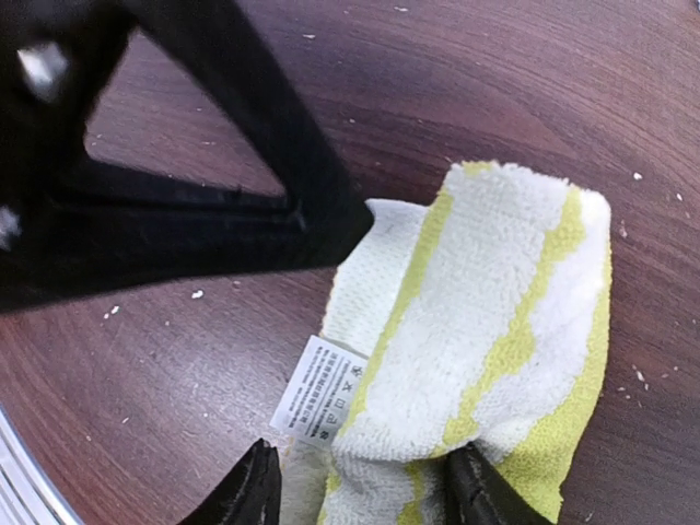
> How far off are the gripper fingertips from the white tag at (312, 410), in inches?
0.9
